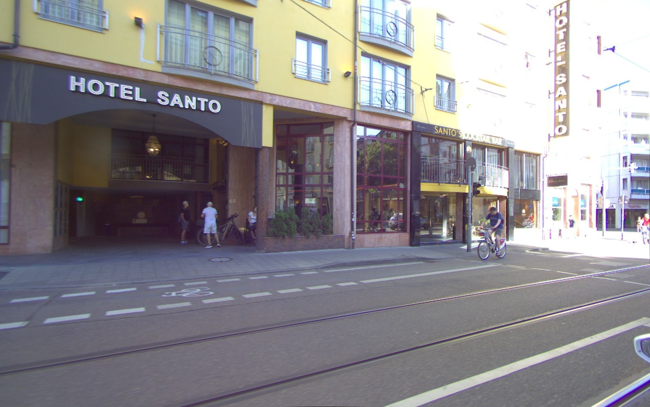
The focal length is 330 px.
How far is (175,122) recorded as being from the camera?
14.9 meters

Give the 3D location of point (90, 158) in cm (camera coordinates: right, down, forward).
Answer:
(-1043, -198, 1468)

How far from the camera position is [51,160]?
425 inches

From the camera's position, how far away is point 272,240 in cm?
1163

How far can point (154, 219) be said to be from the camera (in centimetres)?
2830

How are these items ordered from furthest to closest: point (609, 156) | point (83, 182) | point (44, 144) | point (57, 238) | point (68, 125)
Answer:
point (609, 156) → point (83, 182) → point (68, 125) → point (57, 238) → point (44, 144)

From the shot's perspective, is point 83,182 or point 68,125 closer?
point 68,125

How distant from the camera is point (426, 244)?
47.9ft

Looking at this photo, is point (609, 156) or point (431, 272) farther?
point (609, 156)

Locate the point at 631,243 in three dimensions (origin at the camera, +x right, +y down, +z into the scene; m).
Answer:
(15.88, 1.85, 17.39)

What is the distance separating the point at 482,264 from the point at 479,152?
9650mm

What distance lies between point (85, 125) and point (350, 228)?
1236cm

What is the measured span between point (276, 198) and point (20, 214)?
29.3 feet

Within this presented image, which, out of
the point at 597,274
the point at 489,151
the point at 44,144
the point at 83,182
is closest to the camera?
the point at 597,274

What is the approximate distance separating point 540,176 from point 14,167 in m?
24.3

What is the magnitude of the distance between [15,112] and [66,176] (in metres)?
5.91

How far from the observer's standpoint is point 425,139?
623 inches

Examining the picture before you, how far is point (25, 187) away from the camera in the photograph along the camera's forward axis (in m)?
10.5

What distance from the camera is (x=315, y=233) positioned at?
1240cm

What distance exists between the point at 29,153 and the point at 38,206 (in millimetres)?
1618

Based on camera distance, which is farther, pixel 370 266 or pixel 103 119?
pixel 103 119

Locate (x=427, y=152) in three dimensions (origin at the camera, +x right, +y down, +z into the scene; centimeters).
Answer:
(476, -246, 1587)

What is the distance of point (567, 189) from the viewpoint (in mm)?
22287
